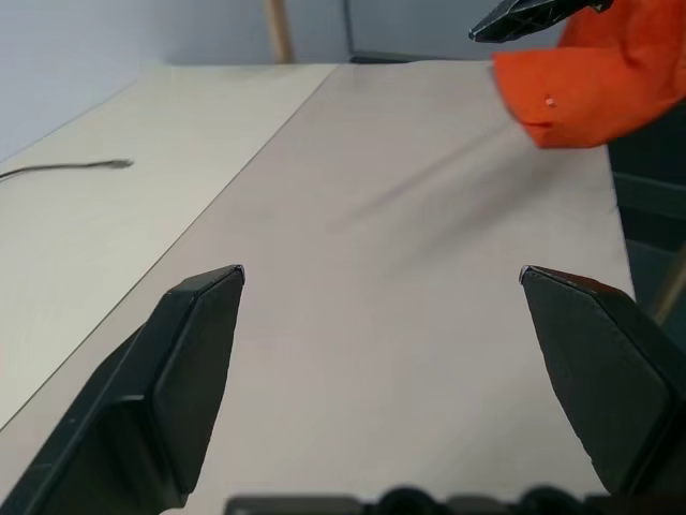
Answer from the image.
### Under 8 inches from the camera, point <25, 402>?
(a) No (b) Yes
a

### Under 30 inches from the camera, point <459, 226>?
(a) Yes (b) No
a

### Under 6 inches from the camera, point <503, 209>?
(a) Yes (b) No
b

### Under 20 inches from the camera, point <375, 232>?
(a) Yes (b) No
a

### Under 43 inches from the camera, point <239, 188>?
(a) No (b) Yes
b

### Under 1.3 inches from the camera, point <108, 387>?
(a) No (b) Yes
a

